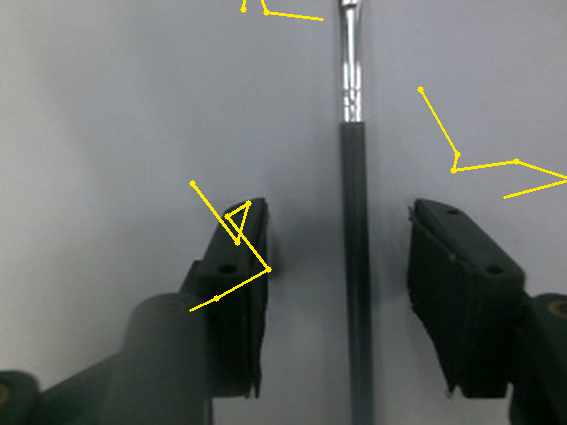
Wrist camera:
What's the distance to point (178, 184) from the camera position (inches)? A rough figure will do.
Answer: about 4 in
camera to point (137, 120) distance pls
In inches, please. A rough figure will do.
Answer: about 4 in
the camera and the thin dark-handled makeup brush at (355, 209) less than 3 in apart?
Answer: no
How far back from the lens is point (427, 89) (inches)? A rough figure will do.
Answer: about 4 in
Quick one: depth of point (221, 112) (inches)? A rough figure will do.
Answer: about 4 in
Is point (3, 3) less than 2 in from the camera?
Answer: no
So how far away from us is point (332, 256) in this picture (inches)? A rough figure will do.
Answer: about 4 in
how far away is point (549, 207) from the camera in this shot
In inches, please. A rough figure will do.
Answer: about 4 in
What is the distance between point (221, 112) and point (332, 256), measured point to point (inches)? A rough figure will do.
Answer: about 2 in
